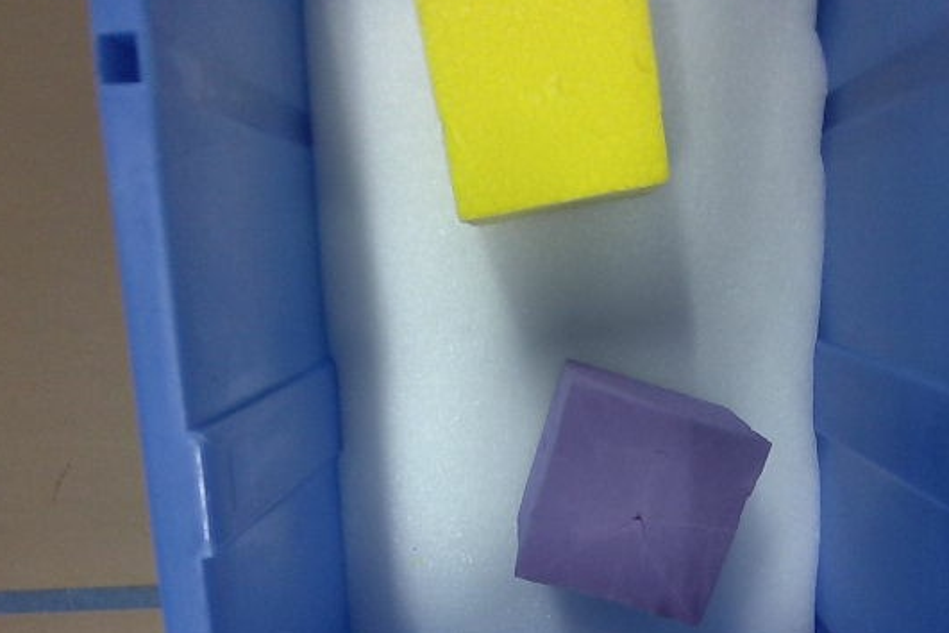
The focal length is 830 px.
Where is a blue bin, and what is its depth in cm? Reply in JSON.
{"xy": [227, 419], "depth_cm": 20.7}
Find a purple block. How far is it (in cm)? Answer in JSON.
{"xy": [637, 515], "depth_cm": 24.0}
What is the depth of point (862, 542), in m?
0.263
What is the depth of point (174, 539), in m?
0.194
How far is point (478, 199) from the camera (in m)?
0.222
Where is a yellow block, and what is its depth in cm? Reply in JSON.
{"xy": [545, 90], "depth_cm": 21.7}
